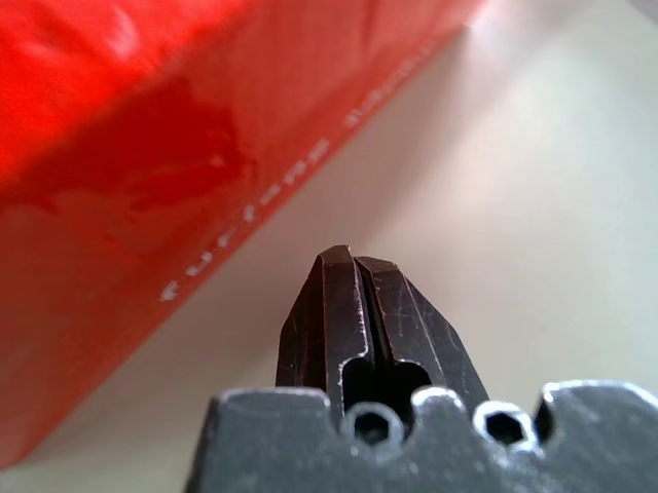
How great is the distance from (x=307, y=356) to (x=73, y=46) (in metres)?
0.060

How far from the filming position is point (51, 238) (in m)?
0.063

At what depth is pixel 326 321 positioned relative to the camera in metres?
0.068

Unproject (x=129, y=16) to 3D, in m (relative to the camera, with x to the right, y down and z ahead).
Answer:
(-0.031, -0.036, 0.063)

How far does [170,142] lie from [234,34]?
21 millimetres

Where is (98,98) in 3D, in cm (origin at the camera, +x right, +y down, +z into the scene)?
(-3.4, -2.2, 6.0)

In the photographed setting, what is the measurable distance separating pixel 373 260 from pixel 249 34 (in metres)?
0.048

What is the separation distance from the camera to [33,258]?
0.209 feet

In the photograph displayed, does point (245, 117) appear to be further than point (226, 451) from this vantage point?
Yes

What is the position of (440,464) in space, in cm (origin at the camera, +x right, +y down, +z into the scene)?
(1.4, 2.6, 4.7)

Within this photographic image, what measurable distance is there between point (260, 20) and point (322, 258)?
45mm

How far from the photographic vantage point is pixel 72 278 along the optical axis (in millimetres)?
72

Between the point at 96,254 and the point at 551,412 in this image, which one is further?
the point at 96,254

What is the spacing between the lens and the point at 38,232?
6.1 cm

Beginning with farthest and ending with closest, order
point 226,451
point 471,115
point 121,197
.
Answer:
point 471,115
point 121,197
point 226,451

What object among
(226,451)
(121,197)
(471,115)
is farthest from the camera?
(471,115)

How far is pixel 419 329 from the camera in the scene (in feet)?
0.223

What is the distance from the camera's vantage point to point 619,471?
4.5 centimetres

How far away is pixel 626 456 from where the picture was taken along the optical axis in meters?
0.046

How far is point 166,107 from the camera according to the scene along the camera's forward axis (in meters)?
0.063

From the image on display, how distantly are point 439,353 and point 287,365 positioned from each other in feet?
0.080

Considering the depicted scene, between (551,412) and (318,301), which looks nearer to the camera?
(551,412)
